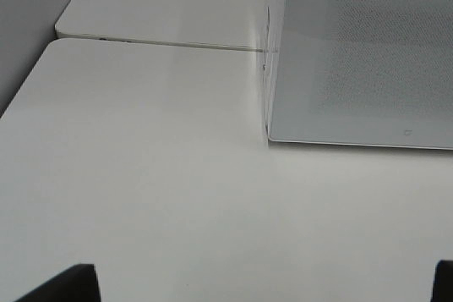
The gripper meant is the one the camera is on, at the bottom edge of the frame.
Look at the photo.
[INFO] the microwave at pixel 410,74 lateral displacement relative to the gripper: right: 5.8 inches
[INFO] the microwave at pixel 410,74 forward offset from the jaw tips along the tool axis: 13.1 inches
